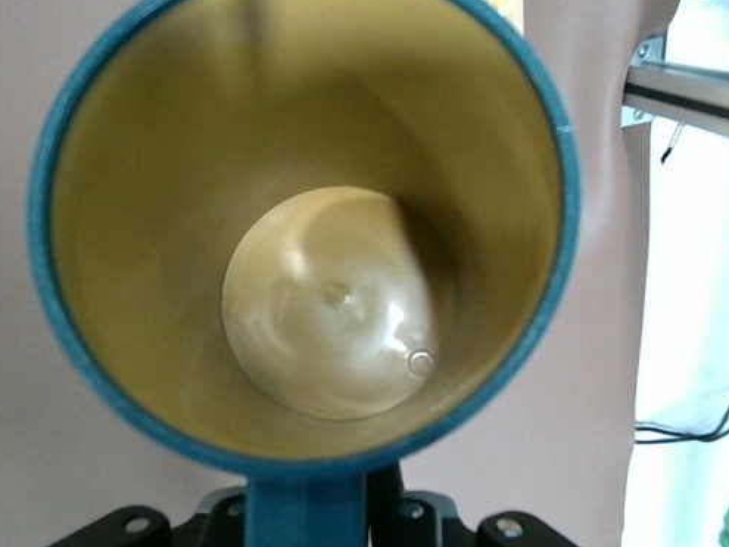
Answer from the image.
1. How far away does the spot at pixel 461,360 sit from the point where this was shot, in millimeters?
~120 millimeters
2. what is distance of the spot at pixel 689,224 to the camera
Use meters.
~0.646 meters
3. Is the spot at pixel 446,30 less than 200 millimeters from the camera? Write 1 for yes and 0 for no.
1
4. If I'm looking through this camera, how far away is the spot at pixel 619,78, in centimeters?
~53.3 centimeters
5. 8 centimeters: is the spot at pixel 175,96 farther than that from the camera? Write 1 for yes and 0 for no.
1
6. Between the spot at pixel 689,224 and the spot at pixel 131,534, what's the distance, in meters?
~0.690 meters
